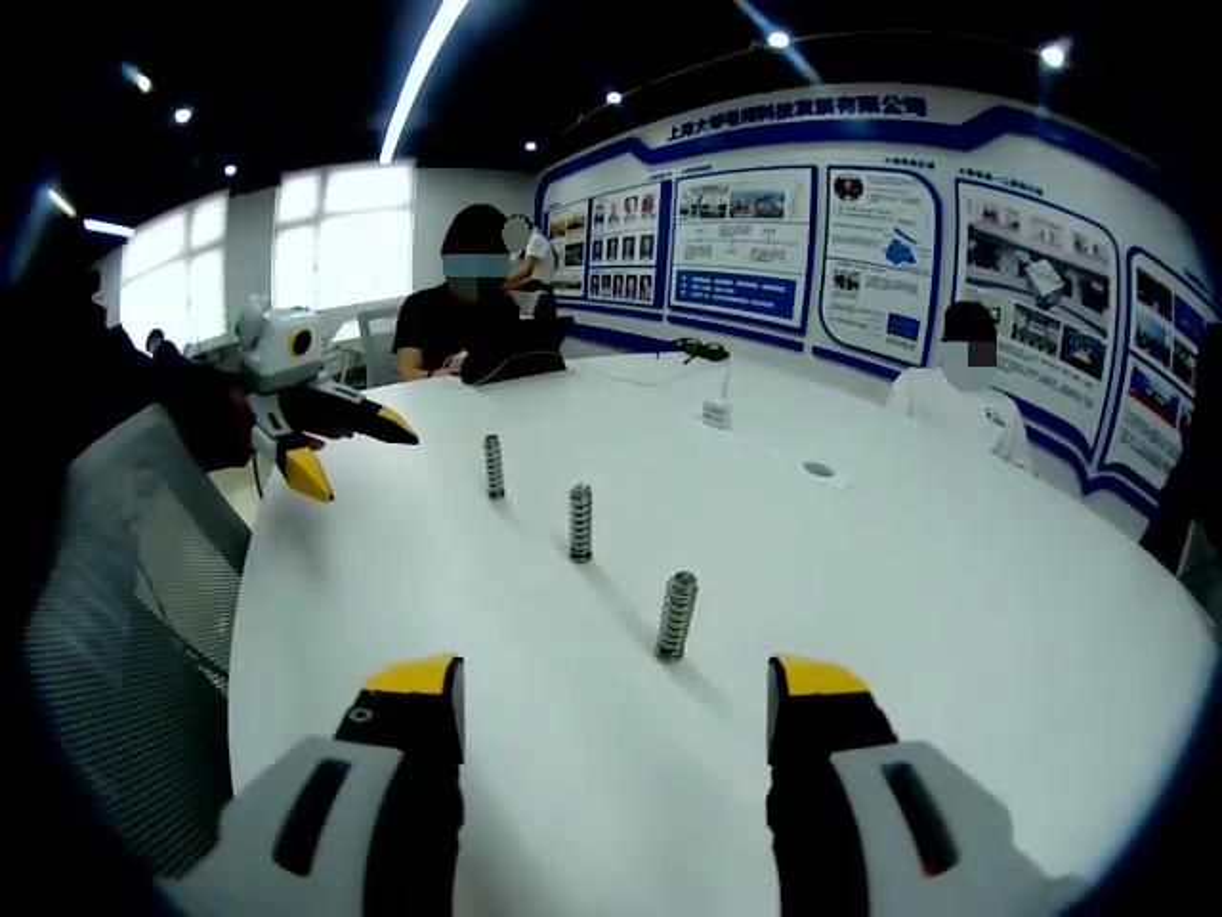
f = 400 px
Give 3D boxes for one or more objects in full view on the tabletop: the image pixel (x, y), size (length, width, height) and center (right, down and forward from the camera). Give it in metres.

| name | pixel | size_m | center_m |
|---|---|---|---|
| metal spring | [680, 597] | [0.015, 0.008, 0.056] | [0.033, 0.084, 0.192] |

